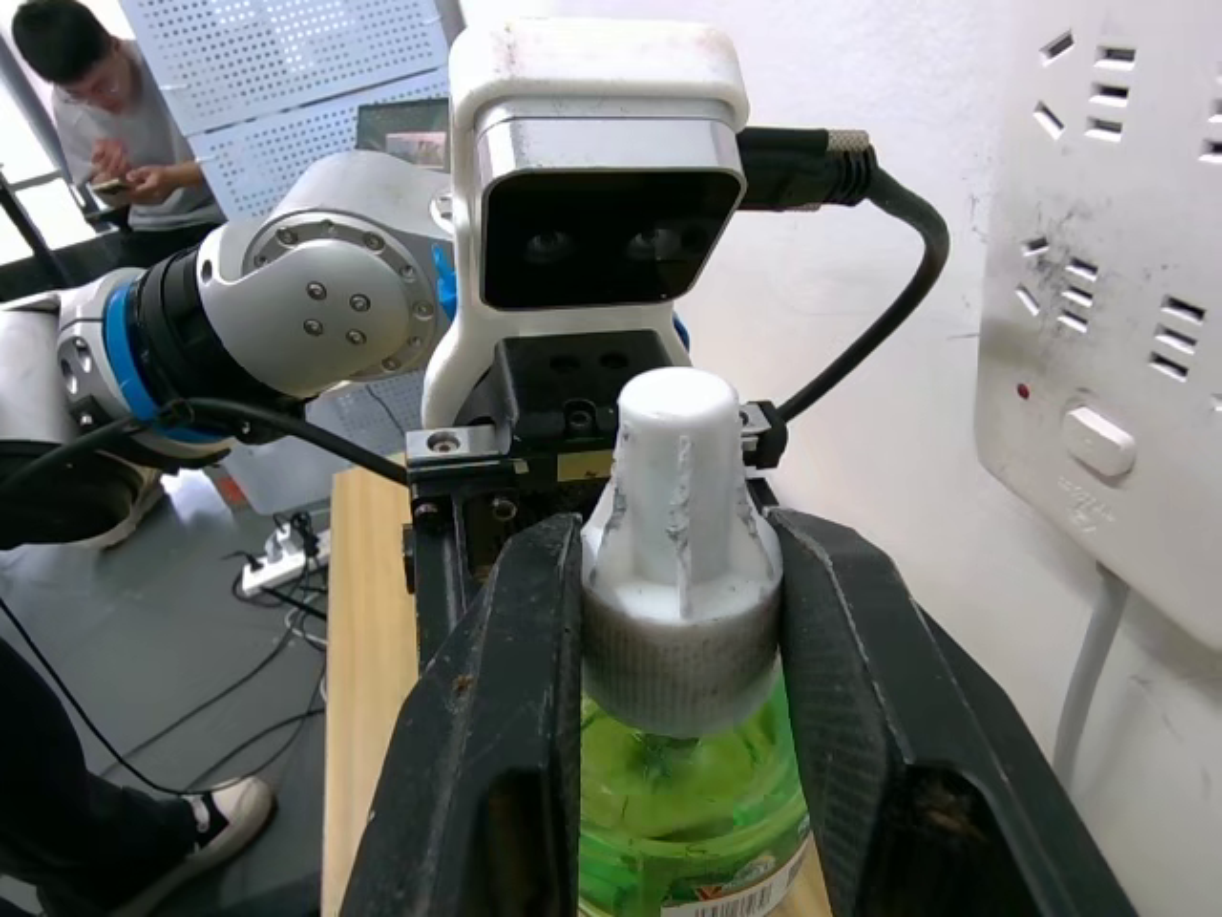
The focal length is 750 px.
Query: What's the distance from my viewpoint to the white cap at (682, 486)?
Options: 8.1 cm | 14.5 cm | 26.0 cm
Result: 8.1 cm
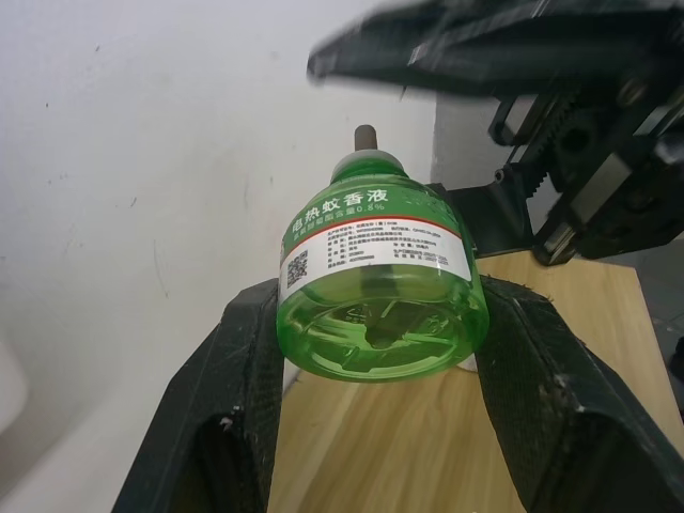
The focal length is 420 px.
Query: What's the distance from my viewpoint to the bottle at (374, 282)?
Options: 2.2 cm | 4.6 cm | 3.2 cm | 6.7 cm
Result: 6.7 cm
